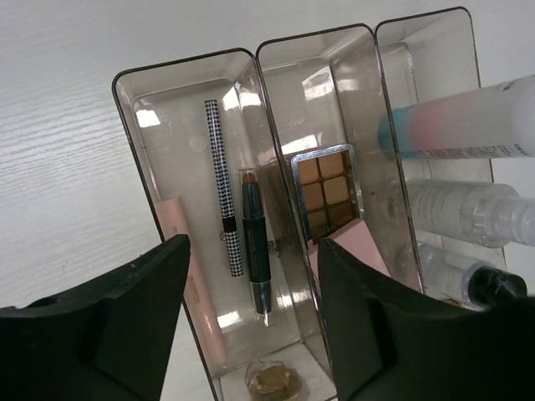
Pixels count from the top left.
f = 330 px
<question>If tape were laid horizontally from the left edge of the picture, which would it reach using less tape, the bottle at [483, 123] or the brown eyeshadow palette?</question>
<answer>The brown eyeshadow palette.</answer>
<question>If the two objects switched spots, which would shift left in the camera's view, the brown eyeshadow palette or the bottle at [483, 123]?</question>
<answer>The bottle.</answer>
